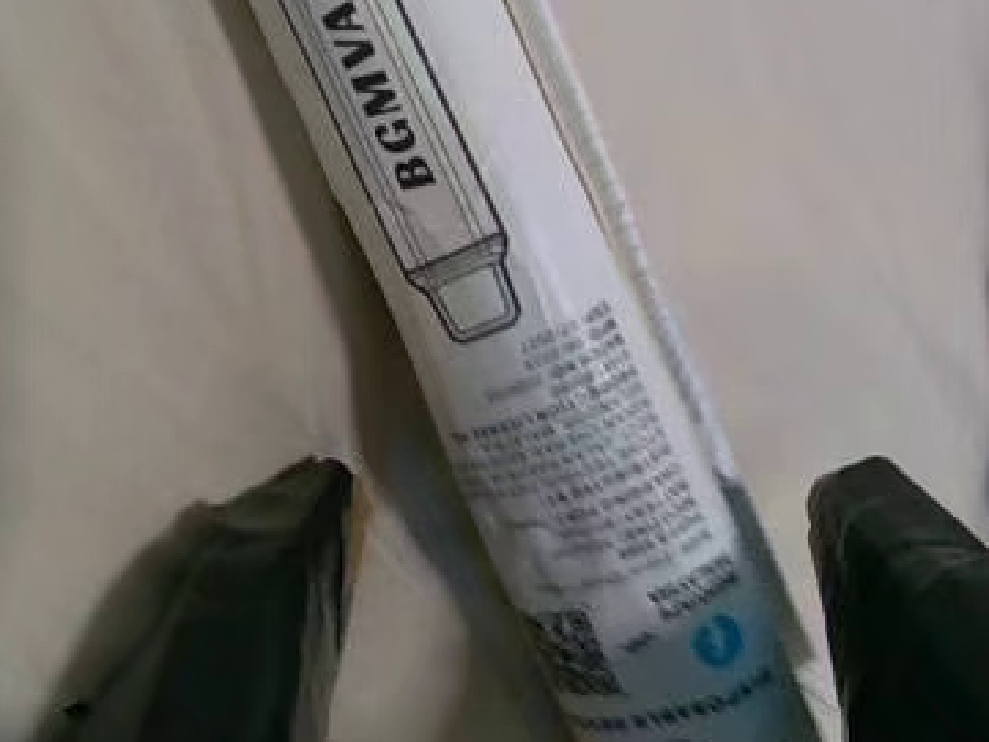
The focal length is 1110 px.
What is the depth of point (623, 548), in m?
0.098
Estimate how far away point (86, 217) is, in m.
0.091
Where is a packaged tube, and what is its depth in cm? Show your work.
Position in the image: (472, 280)
Opposite edges: (399, 326), (632, 224)
Size in pixels = sqrt((632 - 399)^2 + (326 - 224)^2) = 254 px
Physical size ≈ 2.3 cm
Depth = focal length * physical size / size in pixels = 1110 * 2.3 / 254 = 10.1 cm
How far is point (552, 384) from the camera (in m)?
0.097
